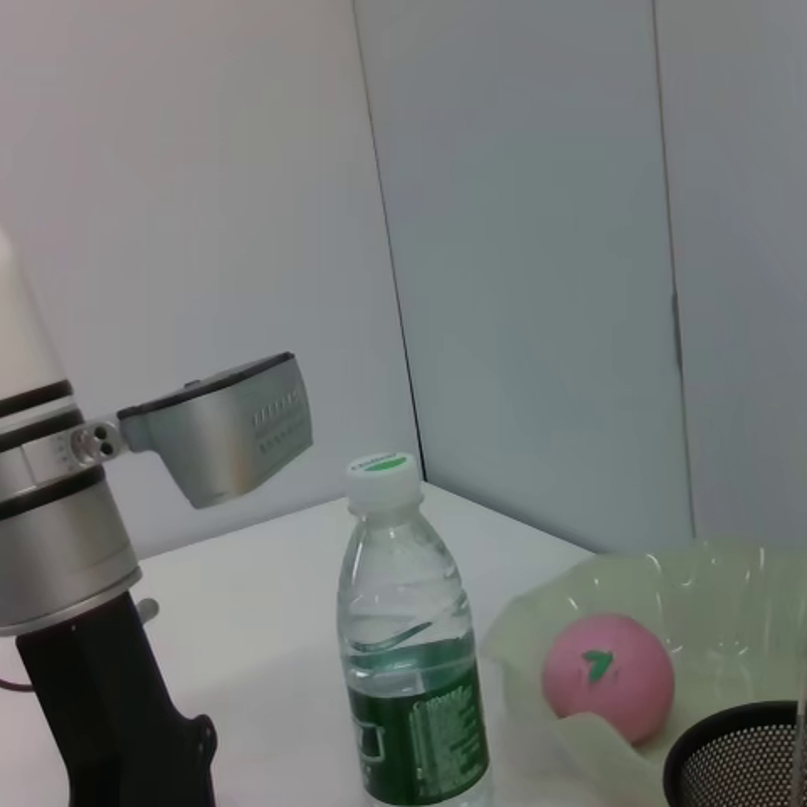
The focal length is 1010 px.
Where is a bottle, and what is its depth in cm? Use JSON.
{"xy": [406, 634], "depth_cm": 43.0}
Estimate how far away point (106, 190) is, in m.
0.80
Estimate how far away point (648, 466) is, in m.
0.68
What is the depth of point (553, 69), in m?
0.67
